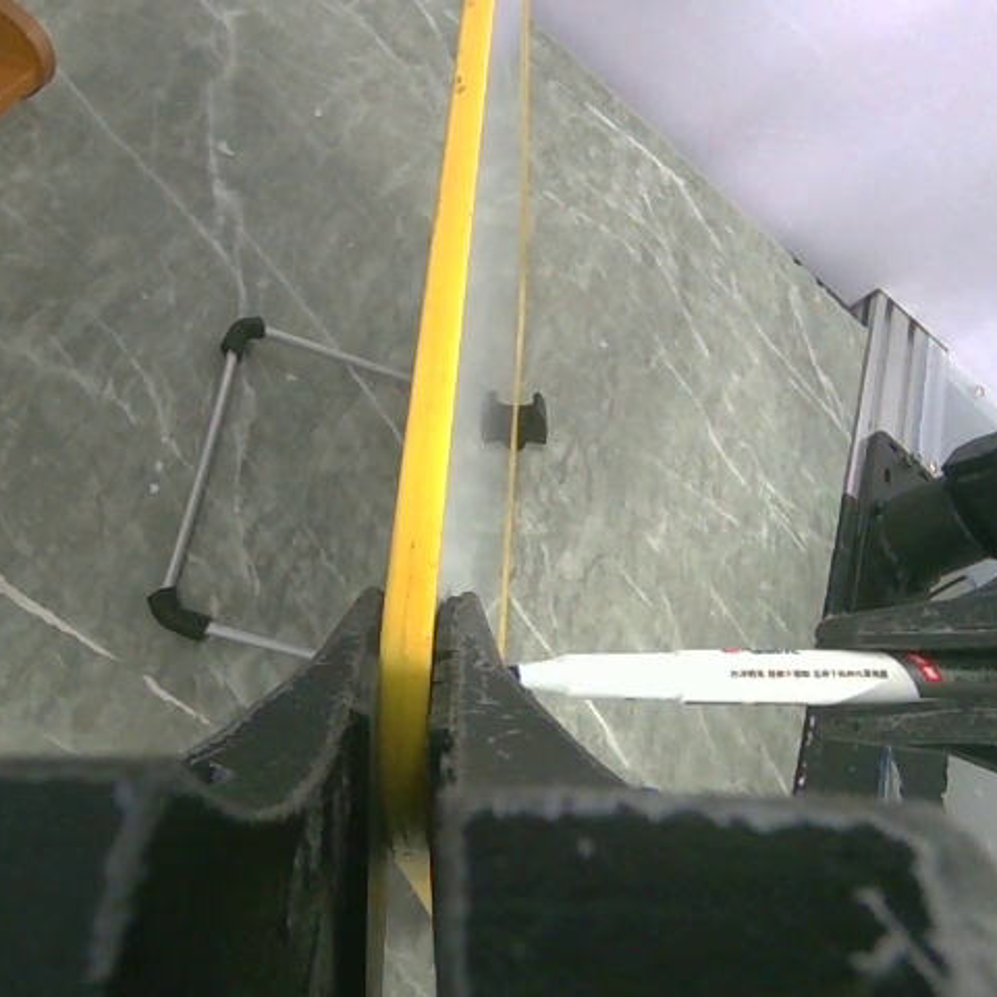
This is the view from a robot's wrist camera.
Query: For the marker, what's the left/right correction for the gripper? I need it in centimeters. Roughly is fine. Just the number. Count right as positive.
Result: 4
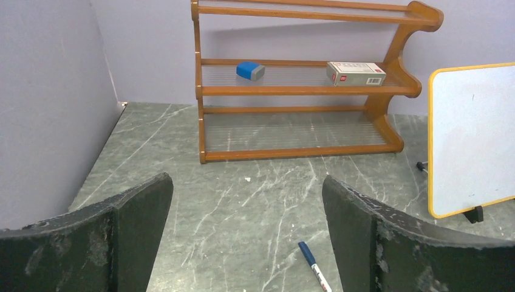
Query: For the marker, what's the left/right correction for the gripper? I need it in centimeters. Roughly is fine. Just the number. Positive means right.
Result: 8
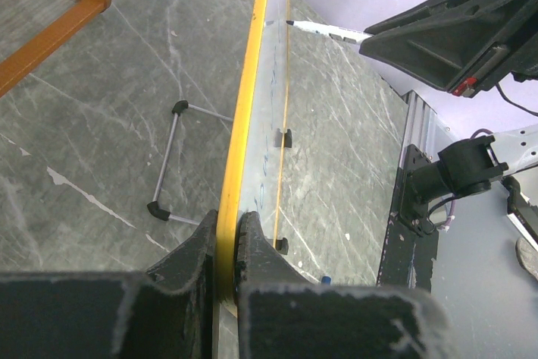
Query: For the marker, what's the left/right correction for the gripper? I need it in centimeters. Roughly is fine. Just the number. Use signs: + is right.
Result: 9
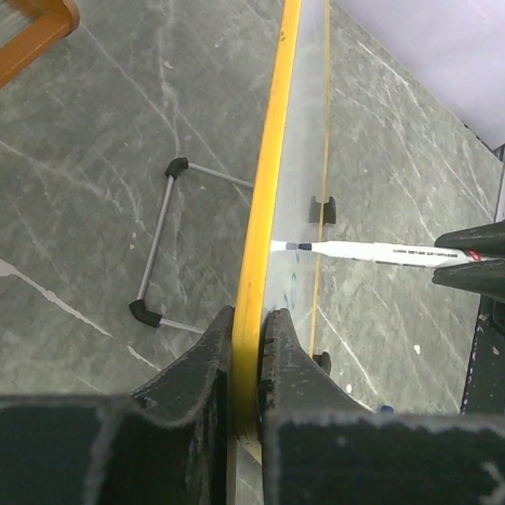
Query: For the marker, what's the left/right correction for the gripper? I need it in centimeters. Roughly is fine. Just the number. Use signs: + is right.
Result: 6
